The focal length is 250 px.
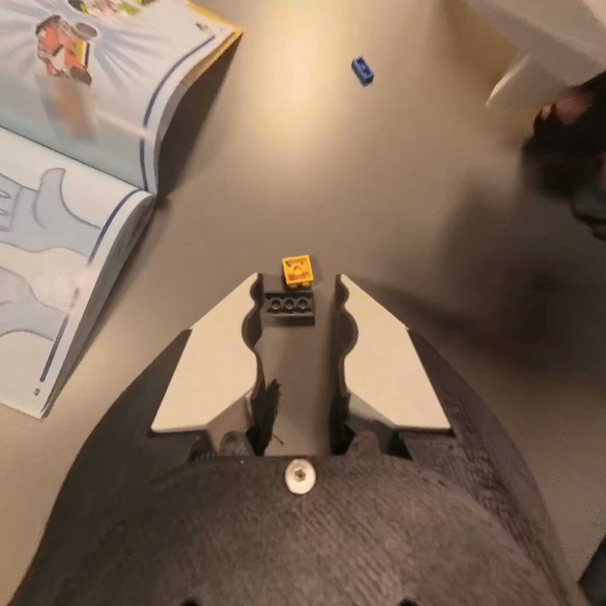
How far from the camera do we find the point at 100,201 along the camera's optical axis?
133 mm

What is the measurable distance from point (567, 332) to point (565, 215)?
0.274 feet

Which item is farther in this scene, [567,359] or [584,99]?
[567,359]

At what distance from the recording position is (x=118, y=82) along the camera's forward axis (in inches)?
4.94

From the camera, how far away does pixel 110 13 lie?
0.13m

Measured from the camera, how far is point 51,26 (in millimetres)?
122

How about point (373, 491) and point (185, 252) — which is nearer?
point (373, 491)

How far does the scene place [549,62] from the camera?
94mm

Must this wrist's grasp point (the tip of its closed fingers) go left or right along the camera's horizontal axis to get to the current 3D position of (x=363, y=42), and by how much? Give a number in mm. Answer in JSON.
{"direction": "right", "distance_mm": 42}

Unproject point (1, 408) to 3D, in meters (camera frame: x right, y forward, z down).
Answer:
(-0.159, 0.134, 0.056)

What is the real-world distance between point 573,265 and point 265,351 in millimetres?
221

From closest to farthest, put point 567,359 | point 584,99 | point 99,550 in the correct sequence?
1. point 99,550
2. point 584,99
3. point 567,359

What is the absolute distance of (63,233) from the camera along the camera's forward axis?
13.0cm

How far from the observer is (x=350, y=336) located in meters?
0.10

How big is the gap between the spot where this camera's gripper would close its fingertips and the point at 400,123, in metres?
0.13

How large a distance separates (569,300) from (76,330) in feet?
1.01

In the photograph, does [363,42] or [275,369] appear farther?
[363,42]

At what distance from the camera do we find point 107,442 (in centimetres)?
5.9

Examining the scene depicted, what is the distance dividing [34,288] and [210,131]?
0.431ft

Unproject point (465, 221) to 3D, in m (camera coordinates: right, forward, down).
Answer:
(0.111, 0.173, -0.056)

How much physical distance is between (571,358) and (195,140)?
28.6cm

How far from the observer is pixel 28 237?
12.9 cm

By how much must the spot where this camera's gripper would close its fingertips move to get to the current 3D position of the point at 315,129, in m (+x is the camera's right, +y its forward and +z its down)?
(0.008, 0.015, -0.099)

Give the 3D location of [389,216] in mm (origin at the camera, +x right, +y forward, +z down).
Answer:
(57, 168, -57)

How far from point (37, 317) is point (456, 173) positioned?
0.872ft

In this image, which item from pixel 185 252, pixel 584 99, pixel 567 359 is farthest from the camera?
pixel 567 359

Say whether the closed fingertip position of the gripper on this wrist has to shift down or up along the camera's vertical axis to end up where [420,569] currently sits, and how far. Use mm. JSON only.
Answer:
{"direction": "down", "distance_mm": 56}
